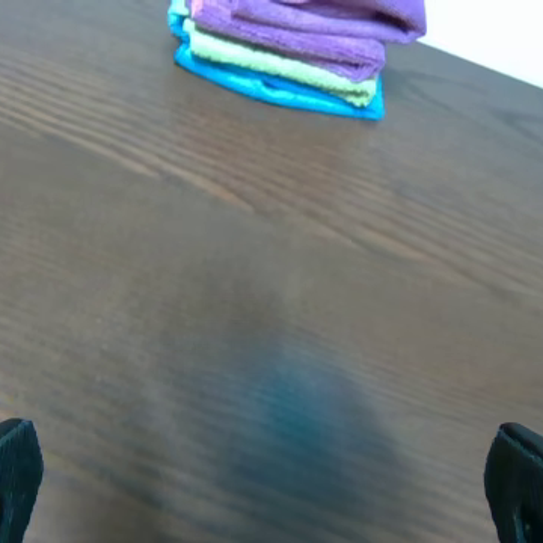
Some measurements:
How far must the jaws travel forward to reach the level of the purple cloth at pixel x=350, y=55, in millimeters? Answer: Close to 323 millimeters.
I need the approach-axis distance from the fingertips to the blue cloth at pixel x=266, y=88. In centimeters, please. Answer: Approx. 33.2 centimeters.
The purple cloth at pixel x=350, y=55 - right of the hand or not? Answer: Yes
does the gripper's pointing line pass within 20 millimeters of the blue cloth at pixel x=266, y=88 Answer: No
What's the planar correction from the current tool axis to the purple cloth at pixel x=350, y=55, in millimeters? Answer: You'd move 68 millimeters to the right and 58 millimeters up.
